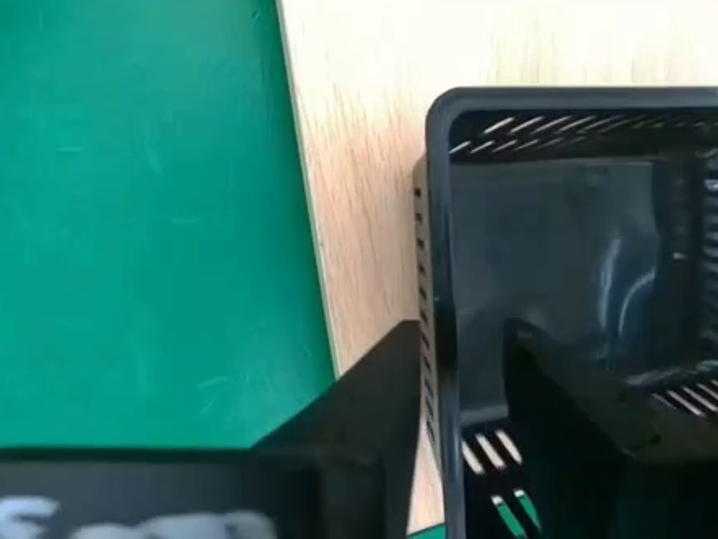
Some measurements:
What's the forward offset of the black basket at (652, 262) from the fingertips along the tool axis?
Answer:
8.9 cm forward.
In which lateral direction, left or right, does the black basket at (652, 262) sit relative to the gripper?
Answer:
It's right for the black basket at (652, 262).
